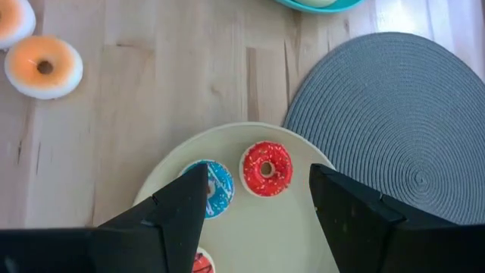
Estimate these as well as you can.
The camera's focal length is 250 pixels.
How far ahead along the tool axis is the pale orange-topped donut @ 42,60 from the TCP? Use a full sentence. The gripper's remaining advance to be level with the pale orange-topped donut @ 42,60 is 99 millimetres.
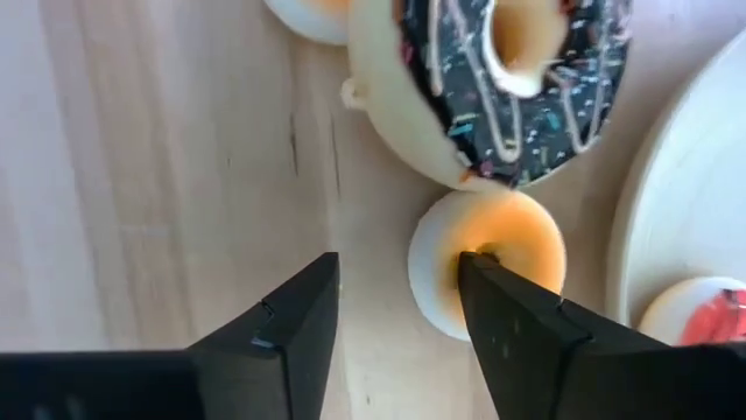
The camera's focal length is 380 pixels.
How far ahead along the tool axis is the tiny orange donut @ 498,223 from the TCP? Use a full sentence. The gripper's remaining advance to be level with the tiny orange donut @ 498,223 is 10 millimetres.
